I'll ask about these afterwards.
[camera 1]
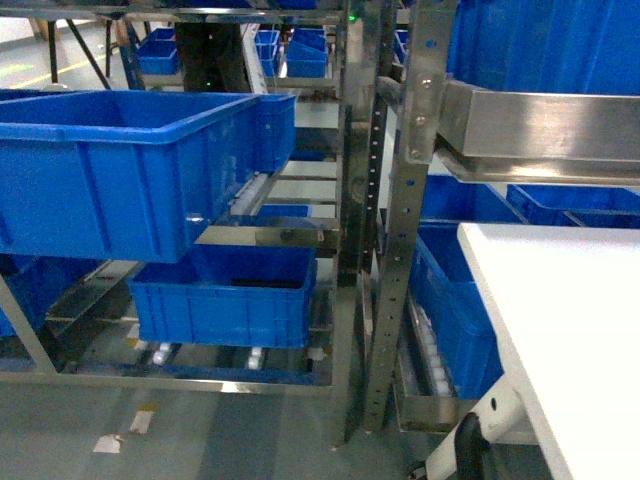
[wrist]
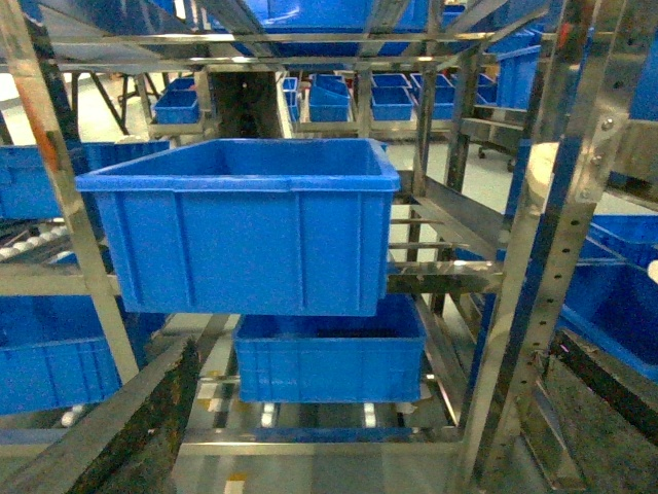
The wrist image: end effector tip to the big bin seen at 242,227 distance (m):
0.379
